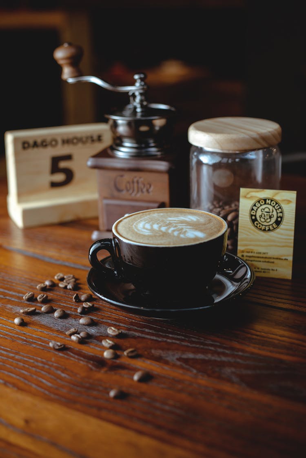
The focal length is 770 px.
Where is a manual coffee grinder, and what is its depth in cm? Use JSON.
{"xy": [130, 150], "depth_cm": 86.6}
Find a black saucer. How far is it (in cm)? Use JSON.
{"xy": [169, 308], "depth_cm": 66.5}
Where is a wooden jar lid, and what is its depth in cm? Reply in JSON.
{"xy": [234, 134], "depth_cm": 76.3}
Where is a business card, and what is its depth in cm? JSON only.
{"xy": [267, 231], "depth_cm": 76.9}
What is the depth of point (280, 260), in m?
0.78
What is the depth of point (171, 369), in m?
0.64
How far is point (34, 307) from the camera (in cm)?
73.3
